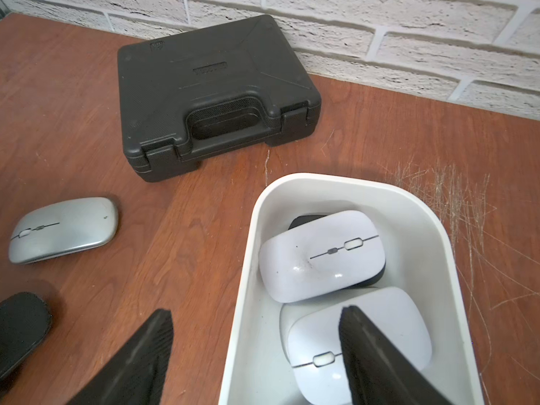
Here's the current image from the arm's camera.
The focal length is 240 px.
If a crop mistakenly cut the mouse seen at x=74, y=225 out of the photo, which half was kept, left or right? Right.
Suppose the mouse seen at x=74, y=225 is slid to the left in the camera's view while the gripper stays still. Relative to the gripper, is the mouse seen at x=74, y=225 moving away from it or toward it? Away from it.
